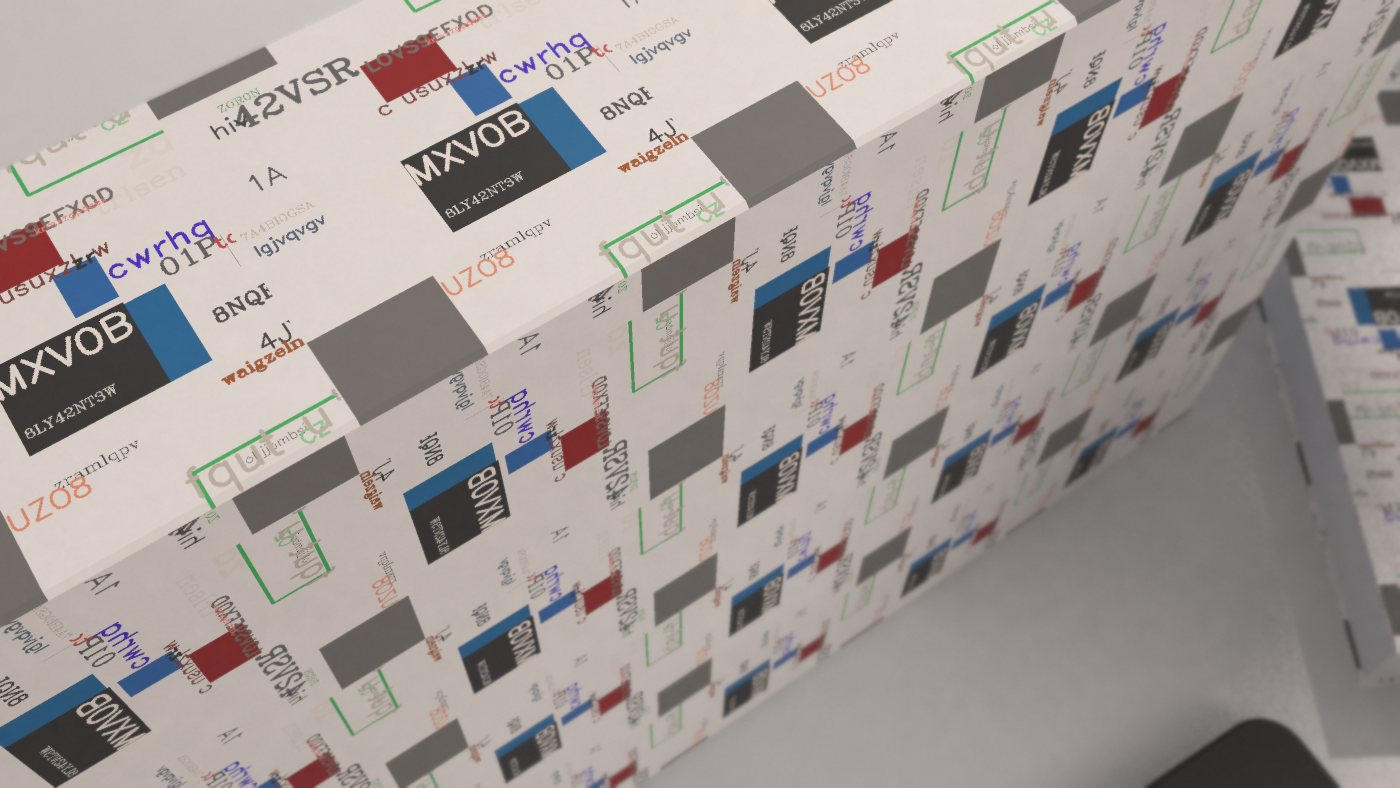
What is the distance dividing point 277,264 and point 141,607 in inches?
1.67

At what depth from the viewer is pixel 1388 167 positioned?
1.402 ft

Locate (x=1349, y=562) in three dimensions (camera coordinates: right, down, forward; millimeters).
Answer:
(162, 42, 383)

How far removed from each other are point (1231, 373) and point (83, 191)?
32.3cm

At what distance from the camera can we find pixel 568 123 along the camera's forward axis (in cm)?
19.2

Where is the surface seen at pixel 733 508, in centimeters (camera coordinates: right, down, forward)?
(0.6, 2.0, 26.1)

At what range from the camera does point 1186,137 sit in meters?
0.258

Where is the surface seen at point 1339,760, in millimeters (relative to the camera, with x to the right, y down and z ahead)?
(153, 88, 367)

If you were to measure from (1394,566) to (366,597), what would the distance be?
0.876ft

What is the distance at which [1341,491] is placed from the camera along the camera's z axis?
38.6cm

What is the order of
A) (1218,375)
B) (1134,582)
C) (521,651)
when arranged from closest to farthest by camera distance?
(521,651) < (1134,582) < (1218,375)

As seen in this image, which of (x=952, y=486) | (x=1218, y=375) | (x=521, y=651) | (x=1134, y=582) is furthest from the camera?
(x=1218, y=375)

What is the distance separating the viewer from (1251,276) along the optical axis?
348 millimetres

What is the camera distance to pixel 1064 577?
15.36 inches

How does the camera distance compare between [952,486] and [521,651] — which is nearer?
[521,651]

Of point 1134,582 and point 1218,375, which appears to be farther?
point 1218,375

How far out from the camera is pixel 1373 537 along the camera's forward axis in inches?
14.60

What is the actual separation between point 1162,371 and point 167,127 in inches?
9.81

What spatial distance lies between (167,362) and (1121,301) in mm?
195

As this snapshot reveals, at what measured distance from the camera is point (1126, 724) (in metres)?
0.371

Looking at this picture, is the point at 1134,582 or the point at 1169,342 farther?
the point at 1134,582

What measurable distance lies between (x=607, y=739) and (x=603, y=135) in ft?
0.541

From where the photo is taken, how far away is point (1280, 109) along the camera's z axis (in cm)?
27.5
